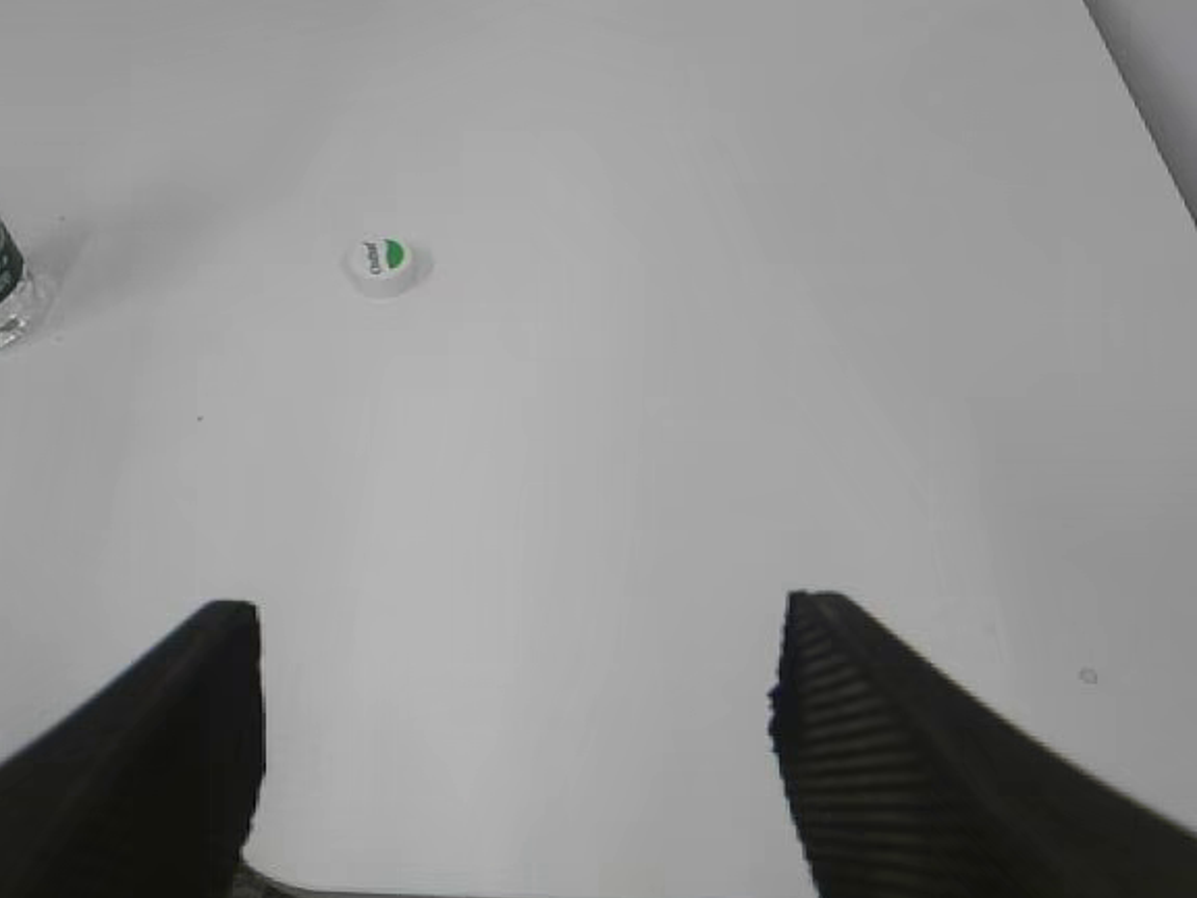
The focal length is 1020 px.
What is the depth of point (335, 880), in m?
0.322
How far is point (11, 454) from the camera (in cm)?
41.5
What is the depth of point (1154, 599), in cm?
38.8
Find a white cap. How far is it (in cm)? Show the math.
Location: (381, 267)
Opposite edges: (346, 268), (418, 268)
Apparent size = 418 - 346 = 72 px
Physical size ≈ 3.3 cm
Depth = focal length * physical size / apparent size = 1020 * 3.3 / 72 = 46.8 cm
